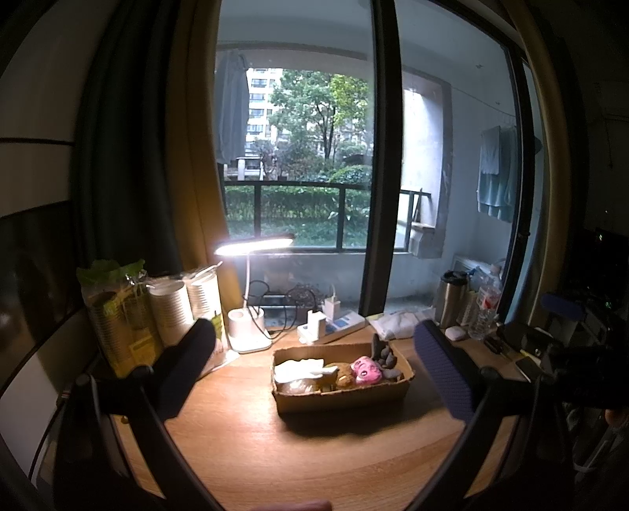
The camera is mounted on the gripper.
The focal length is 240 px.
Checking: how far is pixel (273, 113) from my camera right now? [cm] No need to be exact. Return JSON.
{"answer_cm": 65}
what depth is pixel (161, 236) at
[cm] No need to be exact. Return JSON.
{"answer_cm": 46}
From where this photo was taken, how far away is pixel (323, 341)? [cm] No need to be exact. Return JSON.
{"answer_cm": 59}
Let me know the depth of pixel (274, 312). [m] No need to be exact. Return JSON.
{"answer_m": 0.73}
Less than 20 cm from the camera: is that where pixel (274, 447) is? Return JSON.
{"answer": false}
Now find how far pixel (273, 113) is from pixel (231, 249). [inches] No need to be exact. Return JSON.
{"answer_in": 19}
